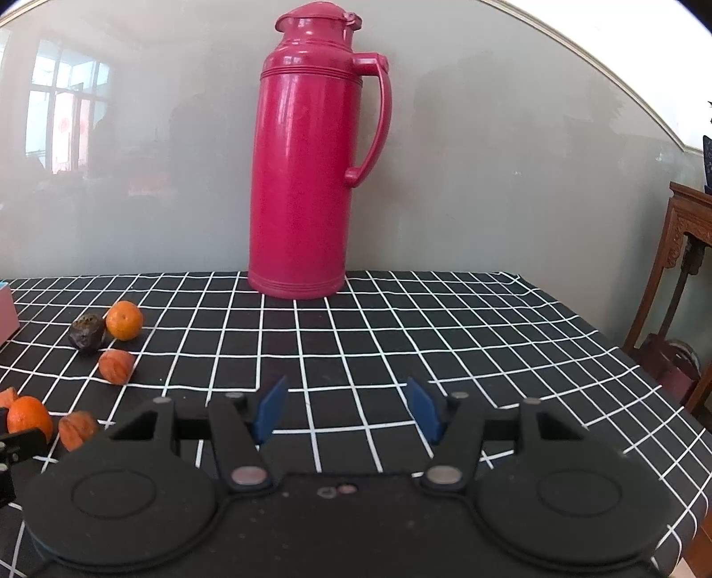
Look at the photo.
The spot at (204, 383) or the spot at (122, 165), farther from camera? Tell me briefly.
I think the spot at (122, 165).
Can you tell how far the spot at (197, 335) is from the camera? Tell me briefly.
It's roughly 30 cm from the lens.
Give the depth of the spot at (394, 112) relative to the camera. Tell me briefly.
I'd estimate 44 cm.
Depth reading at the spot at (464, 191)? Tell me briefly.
Around 52 cm.
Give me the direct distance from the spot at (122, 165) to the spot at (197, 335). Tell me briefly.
About 31 cm, straight-line.
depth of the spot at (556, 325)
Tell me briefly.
The depth is 40 cm.
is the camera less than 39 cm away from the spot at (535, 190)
No.
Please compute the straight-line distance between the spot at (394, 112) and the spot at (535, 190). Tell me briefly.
32 cm or so.
